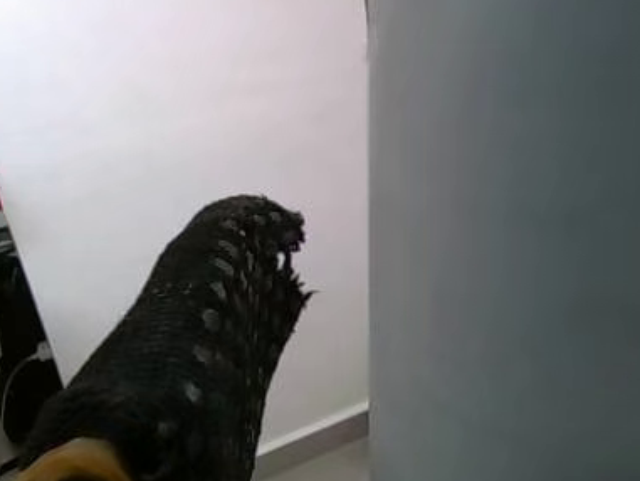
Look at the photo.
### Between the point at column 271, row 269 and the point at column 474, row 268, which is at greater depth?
point at column 271, row 269

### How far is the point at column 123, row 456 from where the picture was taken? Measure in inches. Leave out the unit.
2.8

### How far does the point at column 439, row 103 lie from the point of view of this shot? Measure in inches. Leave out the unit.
1.8

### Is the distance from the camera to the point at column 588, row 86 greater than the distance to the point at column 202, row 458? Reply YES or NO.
NO

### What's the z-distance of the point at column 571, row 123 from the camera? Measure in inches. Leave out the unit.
1.6

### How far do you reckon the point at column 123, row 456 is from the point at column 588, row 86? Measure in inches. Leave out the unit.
2.2

